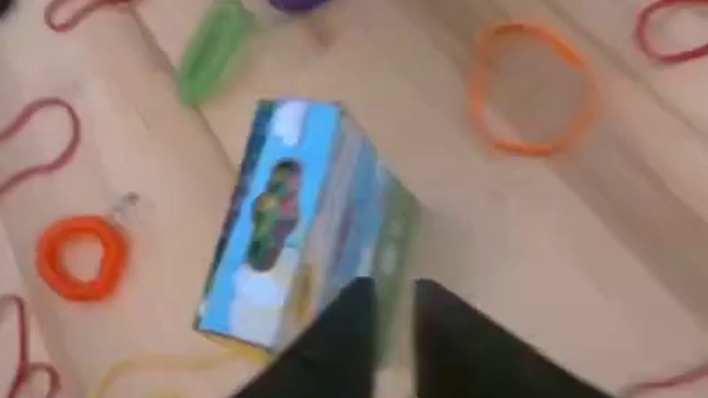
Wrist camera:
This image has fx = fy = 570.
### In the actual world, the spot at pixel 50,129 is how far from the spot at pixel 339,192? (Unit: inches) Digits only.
10.1

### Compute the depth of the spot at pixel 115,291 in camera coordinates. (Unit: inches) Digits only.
11.4

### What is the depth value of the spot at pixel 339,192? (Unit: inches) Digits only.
6.7

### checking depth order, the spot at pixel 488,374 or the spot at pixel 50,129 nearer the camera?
spot at pixel 488,374

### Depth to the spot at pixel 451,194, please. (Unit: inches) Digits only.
9.7

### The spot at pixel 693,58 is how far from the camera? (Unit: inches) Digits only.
9.0

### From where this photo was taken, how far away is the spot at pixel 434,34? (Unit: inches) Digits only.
10.8

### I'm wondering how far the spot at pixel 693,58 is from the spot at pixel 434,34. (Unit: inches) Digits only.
4.3

